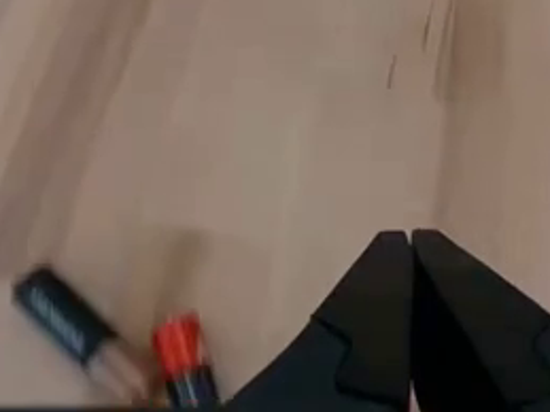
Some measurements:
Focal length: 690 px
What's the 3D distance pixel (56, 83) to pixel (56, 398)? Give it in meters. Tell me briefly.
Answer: A straight line from pixel (56, 83) to pixel (56, 398) would be 0.102 m long.
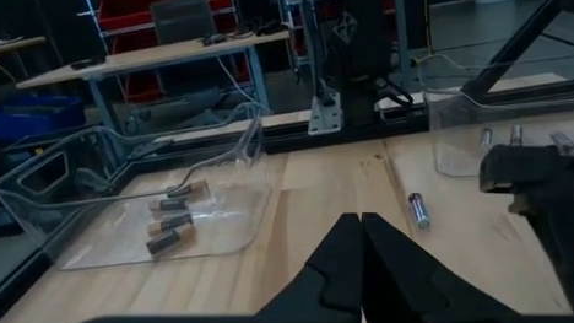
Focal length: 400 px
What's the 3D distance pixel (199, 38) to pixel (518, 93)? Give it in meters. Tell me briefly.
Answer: A straight line from pixel (199, 38) to pixel (518, 93) would be 2.926 m long.
